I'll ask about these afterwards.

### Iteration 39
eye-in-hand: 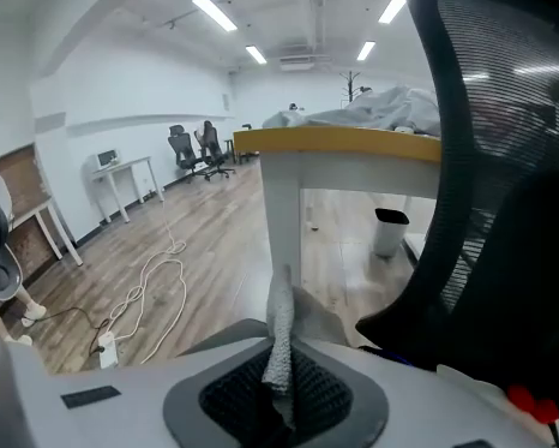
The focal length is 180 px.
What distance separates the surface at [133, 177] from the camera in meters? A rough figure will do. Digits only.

2.5

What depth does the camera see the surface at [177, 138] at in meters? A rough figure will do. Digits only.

3.2

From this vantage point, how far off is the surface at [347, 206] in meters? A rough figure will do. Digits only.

1.9

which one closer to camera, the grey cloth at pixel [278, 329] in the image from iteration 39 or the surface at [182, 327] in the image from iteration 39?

grey cloth at pixel [278, 329] in the image from iteration 39


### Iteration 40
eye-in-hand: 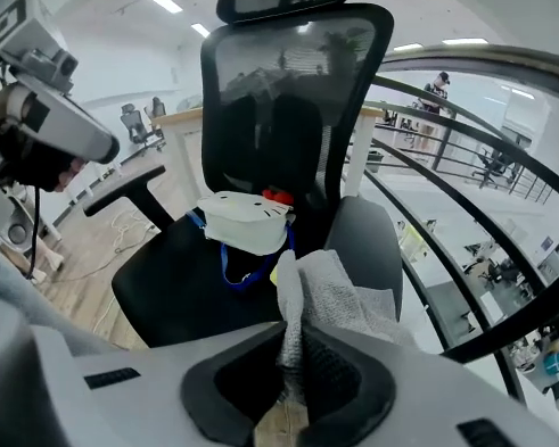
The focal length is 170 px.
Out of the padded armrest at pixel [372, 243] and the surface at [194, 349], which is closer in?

surface at [194, 349]

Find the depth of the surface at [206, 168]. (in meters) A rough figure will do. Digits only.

0.5

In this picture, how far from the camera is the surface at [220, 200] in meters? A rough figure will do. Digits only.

0.4

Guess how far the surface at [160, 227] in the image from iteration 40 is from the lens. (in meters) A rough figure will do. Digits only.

0.5

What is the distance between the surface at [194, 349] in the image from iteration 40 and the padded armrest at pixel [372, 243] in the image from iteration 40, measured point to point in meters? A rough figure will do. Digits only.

0.2

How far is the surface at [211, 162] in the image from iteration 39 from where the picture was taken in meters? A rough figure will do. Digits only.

3.5

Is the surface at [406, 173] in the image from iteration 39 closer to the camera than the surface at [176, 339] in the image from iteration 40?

yes

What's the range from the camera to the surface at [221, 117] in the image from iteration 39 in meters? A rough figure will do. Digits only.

4.9

